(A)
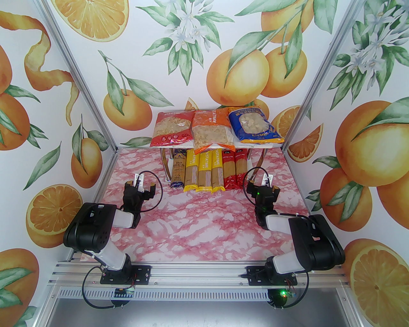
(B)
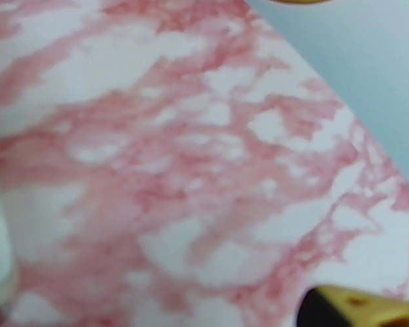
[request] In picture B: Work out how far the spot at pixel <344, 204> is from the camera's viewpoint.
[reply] The range from the camera to the spot at pixel <344, 204> is 0.265 m.
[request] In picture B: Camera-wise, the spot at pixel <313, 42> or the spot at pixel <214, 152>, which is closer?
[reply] Between the spot at pixel <313, 42> and the spot at pixel <214, 152>, the one that comes first in depth is the spot at pixel <214, 152>.
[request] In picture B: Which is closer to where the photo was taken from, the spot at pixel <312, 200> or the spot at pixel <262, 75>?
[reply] From the camera's viewpoint, the closer of the spot at pixel <312, 200> and the spot at pixel <262, 75> is the spot at pixel <312, 200>.
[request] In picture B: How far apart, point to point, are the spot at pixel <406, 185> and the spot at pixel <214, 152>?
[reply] A string stretched from the spot at pixel <406, 185> to the spot at pixel <214, 152> would measure 0.145 m.
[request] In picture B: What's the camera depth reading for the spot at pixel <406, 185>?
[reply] The range from the camera to the spot at pixel <406, 185> is 0.289 m.
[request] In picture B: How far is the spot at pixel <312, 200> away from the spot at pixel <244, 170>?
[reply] distance from the spot at pixel <312, 200> to the spot at pixel <244, 170> is roughly 0.047 m
